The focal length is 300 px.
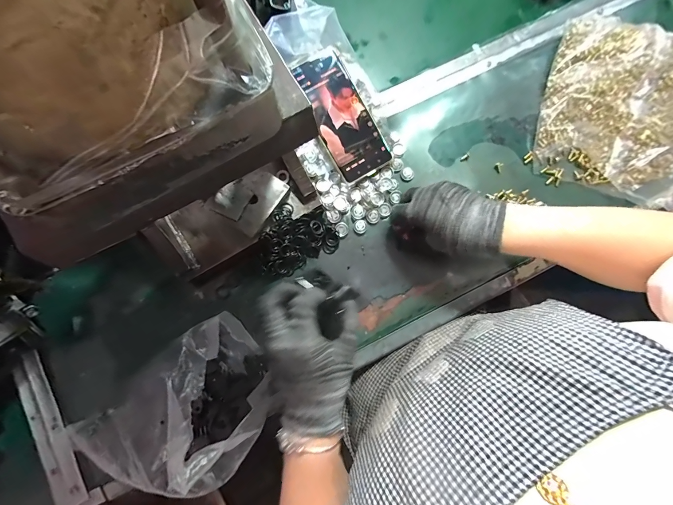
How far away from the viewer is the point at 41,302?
386 millimetres

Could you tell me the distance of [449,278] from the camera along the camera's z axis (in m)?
0.40

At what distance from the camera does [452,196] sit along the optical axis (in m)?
0.33

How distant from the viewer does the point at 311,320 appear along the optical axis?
0.881 feet

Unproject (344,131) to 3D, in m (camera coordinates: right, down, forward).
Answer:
(0.010, -0.161, 0.402)

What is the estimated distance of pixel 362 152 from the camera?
0.40 m

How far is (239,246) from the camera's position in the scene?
382 mm

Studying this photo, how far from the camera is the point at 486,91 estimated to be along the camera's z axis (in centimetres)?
43.5

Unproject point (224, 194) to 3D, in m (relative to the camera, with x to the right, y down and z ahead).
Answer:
(-0.136, -0.071, 0.369)

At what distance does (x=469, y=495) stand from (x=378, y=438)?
0.283 feet

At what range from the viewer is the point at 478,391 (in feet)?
0.74

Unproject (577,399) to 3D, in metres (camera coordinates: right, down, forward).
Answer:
(0.151, 0.092, 0.190)

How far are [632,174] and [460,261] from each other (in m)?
0.27

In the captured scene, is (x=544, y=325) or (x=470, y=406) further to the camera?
(x=544, y=325)

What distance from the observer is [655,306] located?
11.23 inches

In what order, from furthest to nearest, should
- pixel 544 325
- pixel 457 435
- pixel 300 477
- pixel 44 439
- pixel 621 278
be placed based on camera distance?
pixel 44 439 > pixel 621 278 > pixel 300 477 > pixel 544 325 > pixel 457 435

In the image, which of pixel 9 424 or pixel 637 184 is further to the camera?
pixel 637 184

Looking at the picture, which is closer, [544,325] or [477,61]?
[544,325]

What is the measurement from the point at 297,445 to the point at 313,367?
0.255 ft

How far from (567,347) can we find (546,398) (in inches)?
1.63

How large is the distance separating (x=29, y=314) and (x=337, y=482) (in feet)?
1.26

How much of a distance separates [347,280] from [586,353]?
0.25 meters

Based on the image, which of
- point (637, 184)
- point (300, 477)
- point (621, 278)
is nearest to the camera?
point (300, 477)
